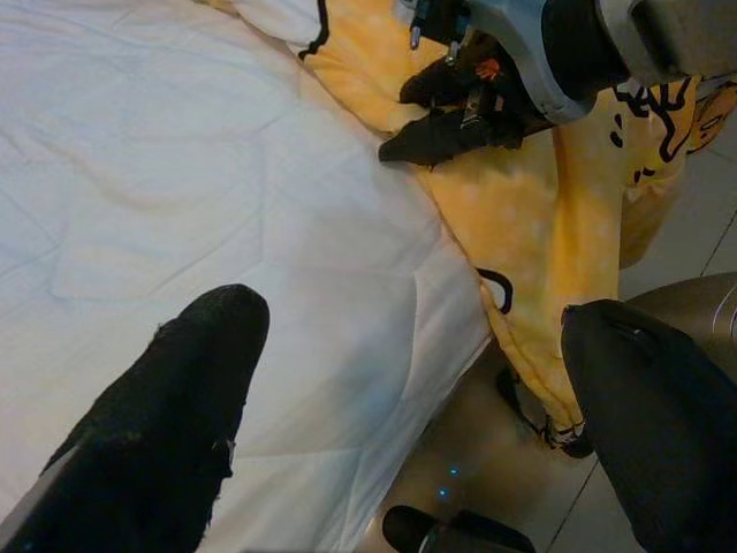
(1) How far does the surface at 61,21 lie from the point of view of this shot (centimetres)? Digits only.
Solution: 34.4
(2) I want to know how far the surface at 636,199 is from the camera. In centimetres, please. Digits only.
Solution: 45.7
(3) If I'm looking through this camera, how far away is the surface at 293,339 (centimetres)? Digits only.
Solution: 25.7
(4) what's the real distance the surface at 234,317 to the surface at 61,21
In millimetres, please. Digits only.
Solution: 384
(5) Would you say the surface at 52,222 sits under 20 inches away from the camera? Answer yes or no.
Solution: Yes
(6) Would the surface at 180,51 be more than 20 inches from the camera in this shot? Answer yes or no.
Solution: No
